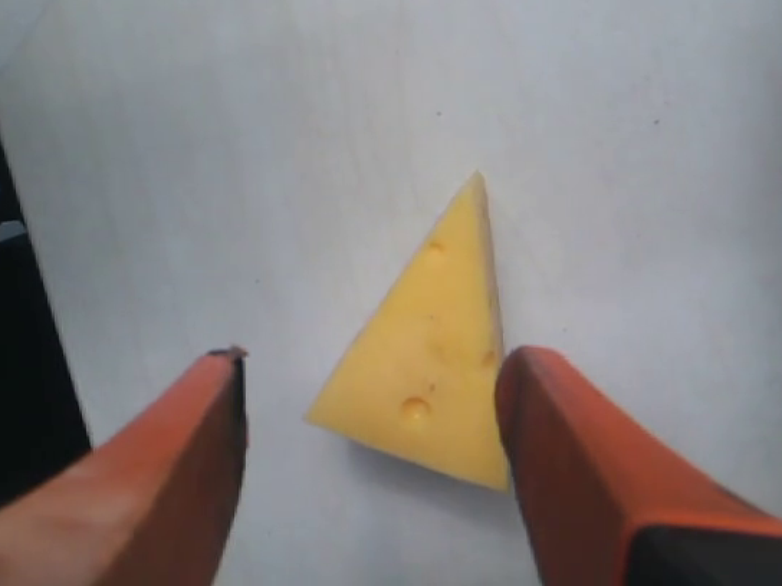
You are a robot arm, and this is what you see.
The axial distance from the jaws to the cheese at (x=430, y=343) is 3.8 centimetres.
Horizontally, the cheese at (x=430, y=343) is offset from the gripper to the right.
